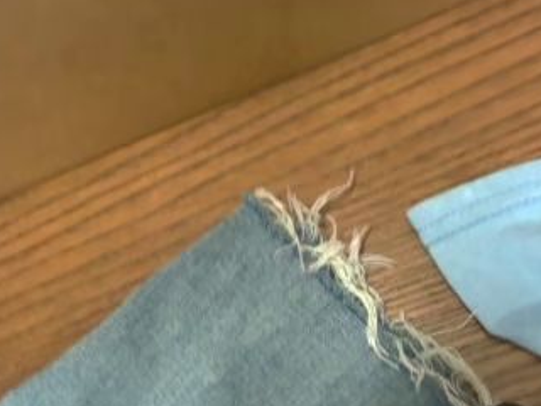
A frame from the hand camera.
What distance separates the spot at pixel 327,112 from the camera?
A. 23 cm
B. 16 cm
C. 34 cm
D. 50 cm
A.
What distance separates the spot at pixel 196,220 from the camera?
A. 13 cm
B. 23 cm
B.
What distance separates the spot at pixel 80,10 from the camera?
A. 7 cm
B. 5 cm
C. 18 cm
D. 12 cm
C.
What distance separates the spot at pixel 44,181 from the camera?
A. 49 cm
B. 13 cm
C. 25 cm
C.
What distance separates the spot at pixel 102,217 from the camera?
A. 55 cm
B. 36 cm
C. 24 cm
C.
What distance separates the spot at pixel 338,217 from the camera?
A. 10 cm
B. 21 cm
B.
